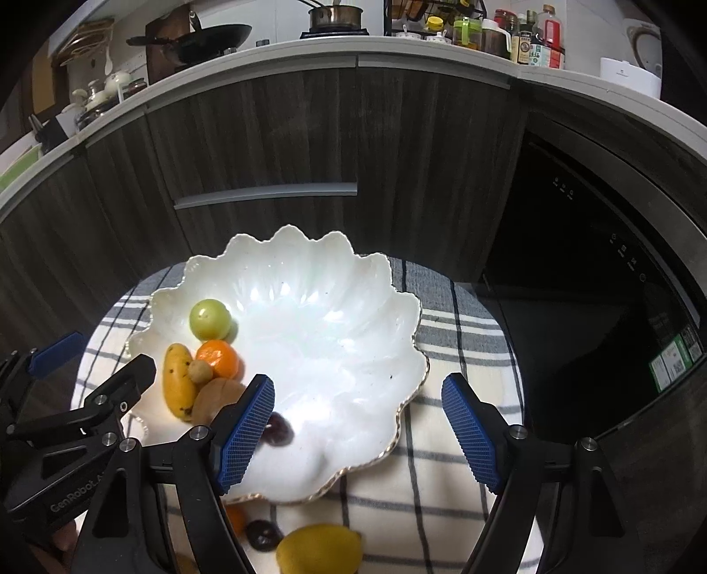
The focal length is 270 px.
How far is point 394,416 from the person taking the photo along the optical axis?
0.584ft

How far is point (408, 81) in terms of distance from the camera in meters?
0.444

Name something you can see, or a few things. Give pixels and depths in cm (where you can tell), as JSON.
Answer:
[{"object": "lemon", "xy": [321, 552]}, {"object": "dark red fruit", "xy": [281, 431], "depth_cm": 19.8}]

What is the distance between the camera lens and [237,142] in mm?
562

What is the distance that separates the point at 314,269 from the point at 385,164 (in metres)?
0.450

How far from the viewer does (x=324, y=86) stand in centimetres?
46.4

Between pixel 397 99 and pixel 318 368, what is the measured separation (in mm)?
584

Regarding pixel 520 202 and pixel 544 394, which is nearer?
pixel 544 394

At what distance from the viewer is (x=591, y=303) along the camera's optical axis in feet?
1.069

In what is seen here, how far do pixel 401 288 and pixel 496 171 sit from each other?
1.704 ft

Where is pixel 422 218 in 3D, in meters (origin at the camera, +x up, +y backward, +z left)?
(0.239, -0.725, -0.183)

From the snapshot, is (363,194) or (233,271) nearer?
(233,271)

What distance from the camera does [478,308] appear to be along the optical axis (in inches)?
12.46

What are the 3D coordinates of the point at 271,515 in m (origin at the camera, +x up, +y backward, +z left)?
(-0.178, -0.169, 0.072)

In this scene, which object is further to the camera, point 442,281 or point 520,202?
point 520,202

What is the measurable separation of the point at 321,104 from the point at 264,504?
27.83 inches

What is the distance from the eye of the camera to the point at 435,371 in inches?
10.32

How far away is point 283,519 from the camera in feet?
0.550
